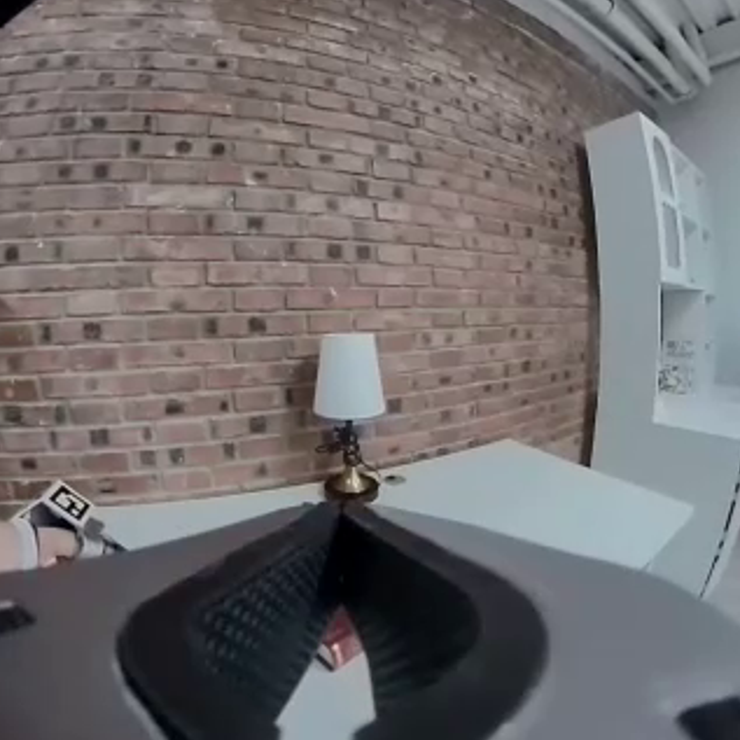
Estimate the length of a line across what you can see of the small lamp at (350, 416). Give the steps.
Physical span ≈ 12.0 cm
Opposite edges: (320, 416), (379, 416)
Span in pixels = 379 − 320 = 59 px
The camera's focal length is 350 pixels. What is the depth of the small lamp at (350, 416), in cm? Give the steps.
Distance = focal length × physical span ÷ span in pixels = 350 × 12.0 ÷ 59 = 71.2 cm
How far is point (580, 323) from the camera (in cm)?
124.8
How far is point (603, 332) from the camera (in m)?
1.186
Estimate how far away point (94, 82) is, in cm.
61.7
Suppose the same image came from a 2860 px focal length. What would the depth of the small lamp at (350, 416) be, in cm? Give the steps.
Distance = focal length × physical span ÷ span in pixels = 2860 × 12.0 ÷ 59 = 581.7 cm
